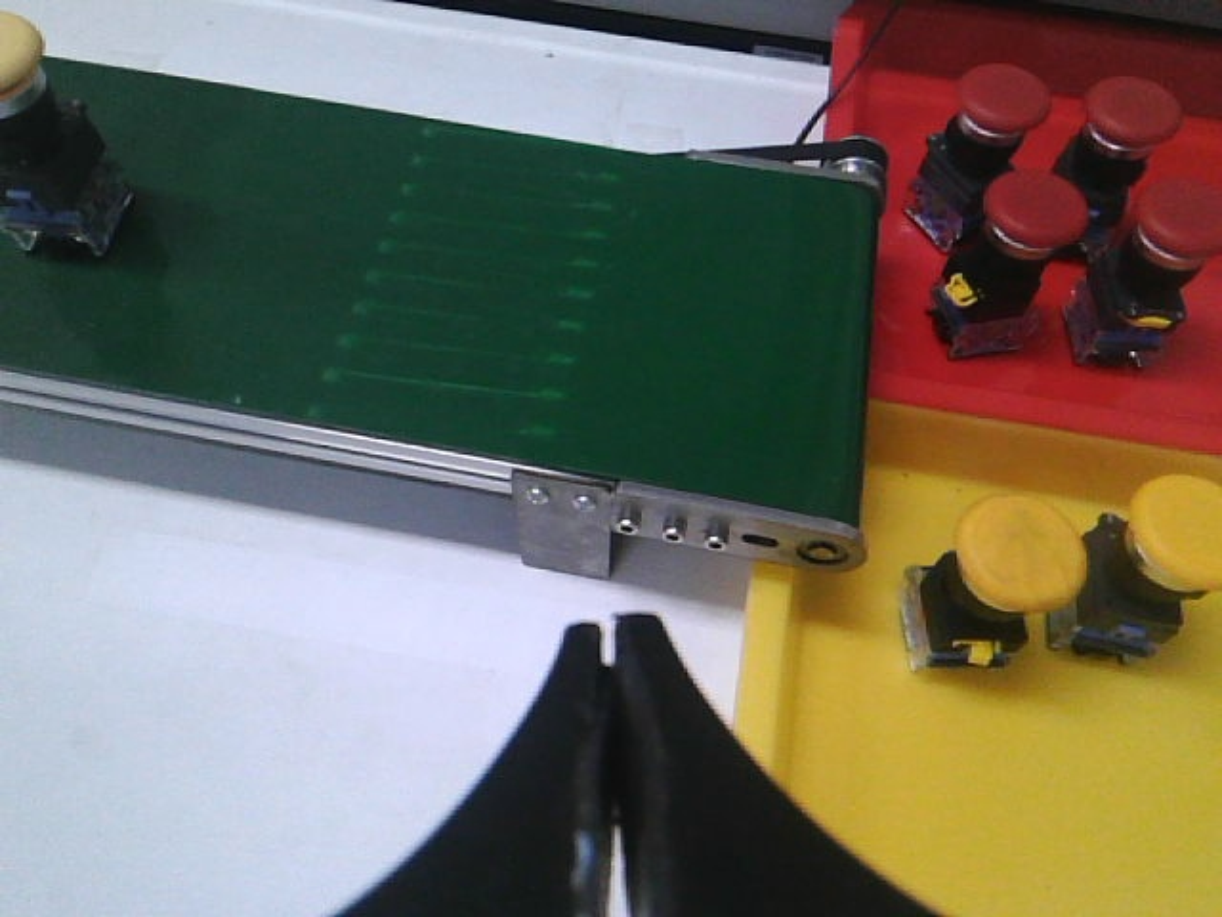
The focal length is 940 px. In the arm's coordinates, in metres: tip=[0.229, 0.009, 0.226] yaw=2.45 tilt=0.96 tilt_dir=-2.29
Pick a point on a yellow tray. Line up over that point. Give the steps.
Yellow tray: pixel (1051, 784)
Spot straight below the gripper: below the image
Gap right in the image ≈ 0.150 m
Gap up in the image ≈ 0.043 m
Image right, in the arm's axes = (cos(yaw), sin(yaw)) = (cos(2.45), sin(2.45)) = (-0.770, 0.638)
Image up, in the arm's axes = (-sin(yaw), cos(yaw)) = (-0.638, -0.770)
Move = gap right × image right + gap up × image up = 0.150 × (-0.770, 0.638) + 0.043 × (-0.638, -0.770) = (-0.143, 0.063) m
Goal = tip + move = (0.229, 0.009) + (-0.143, 0.063) = (0.086, 0.072) m
Length of the move = √((-0.143)² + 0.063²) = 0.156 m
Already lined up (within 0.02 m)? 0.156 ≥ 0.02, so no
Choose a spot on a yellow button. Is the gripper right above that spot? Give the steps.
Yellow button: pixel (1020, 553)
Spot straight below the gripper: below the image
Gap right in the image ≈ 0.121 m
Gap up in the image ≈ 0.089 m
Image right, in the arm's axes = (cos(yaw), sin(yaw)) = (cos(2.45), sin(2.45)) = (-0.770, 0.638)
Image up, in the arm's axes = (-sin(yaw), cos(yaw)) = (-0.638, -0.770)
Move = gap right × image right + gap up × image up = 0.121 × (-0.770, 0.638) + 0.089 × (-0.638, -0.770) = (-0.150, 0.009) m
Goal = tip + move = (0.229, 0.009) + (-0.150, 0.009) = (0.079, 0.018) m
Length of the move = √((-0.150)² + 0.009²) = 0.150 m
Lined up (within 0.02 m)? 0.150 ≥ 0.02, so no
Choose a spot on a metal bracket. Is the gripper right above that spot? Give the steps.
Metal bracket: pixel (562, 511)
Spot straight below the gripper: below the image
Gap right in the image ≈ -0.014 m
Gap up in the image ≈ 0.117 m
Image right, in the arm's axes = (cos(yaw), sin(yaw)) = (cos(2.45), sin(2.45)) = (-0.770, 0.638)
Image up, in the arm's axes = (-sin(yaw), cos(yaw)) = (-0.638, -0.770)
Move = gap right × image right + gap up × image up = -0.014 × (-0.770, 0.638) + 0.117 × (-0.638, -0.770) = (-0.064, -0.099) m
Goal = tip + move = (0.229, 0.009) + (-0.064, -0.099) = (0.165, -0.090) m
Length of the move = √((-0.064)² + (-0.099)²) = 0.118 m
Lined up (within 0.02 m)? 0.118 ≥ 0.02, so no
